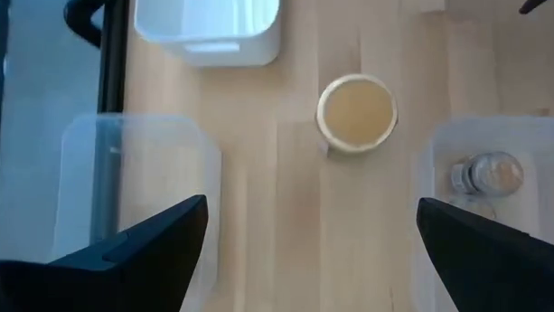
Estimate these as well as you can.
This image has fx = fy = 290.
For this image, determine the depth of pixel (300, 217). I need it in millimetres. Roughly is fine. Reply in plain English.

I'd say 317 millimetres.

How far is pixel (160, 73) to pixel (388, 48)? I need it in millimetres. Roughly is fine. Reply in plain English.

~268 millimetres

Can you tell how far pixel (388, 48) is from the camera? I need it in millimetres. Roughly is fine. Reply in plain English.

323 millimetres, roughly.

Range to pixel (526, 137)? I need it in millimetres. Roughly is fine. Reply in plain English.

Roughly 294 millimetres.

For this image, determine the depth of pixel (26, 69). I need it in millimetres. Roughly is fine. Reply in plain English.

Looks like 1212 millimetres.

